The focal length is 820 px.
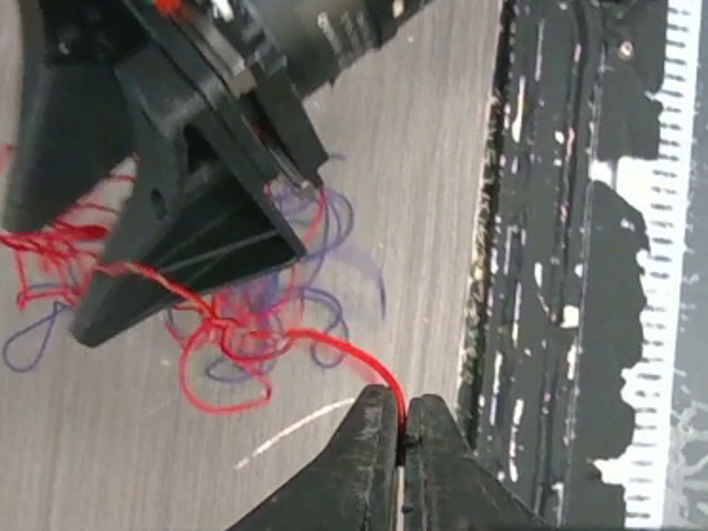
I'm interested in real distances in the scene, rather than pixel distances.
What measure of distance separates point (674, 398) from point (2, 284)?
41.3 centimetres

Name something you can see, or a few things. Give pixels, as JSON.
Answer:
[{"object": "thin red string-like cable", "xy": [233, 339]}]

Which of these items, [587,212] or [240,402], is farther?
[587,212]

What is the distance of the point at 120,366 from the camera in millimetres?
480

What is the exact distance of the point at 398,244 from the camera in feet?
1.659

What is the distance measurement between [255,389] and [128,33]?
10.65 inches

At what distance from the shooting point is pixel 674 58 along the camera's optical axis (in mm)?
535

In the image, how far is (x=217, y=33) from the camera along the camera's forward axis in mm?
204

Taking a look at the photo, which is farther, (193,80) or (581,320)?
(581,320)

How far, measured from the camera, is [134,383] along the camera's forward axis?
48.1cm

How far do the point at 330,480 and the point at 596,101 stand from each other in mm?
477

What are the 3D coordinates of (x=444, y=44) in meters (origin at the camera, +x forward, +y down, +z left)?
(0.519, -0.138, -0.057)

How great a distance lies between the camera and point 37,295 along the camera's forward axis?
1.569 ft

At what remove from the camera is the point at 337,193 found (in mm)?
504

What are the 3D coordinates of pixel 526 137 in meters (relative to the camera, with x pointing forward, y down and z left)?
(0.521, -0.081, -0.110)

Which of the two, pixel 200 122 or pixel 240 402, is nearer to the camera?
pixel 200 122

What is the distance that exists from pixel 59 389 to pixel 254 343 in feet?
0.366

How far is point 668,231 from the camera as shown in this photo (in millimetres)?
525
